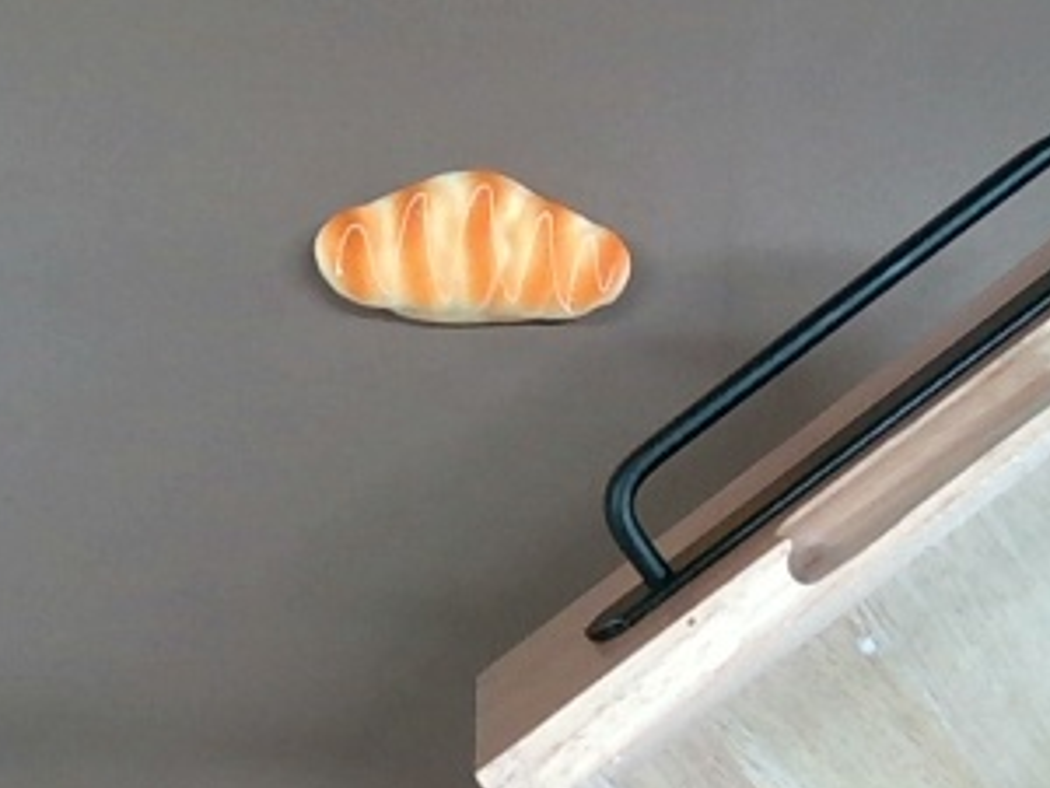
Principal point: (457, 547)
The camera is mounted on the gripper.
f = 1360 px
(1) Assuming the axes x right, y down, z forward, what is the location of the orange toy croissant in millimetres relative to the camera?
Solution: (-2, -129, 589)
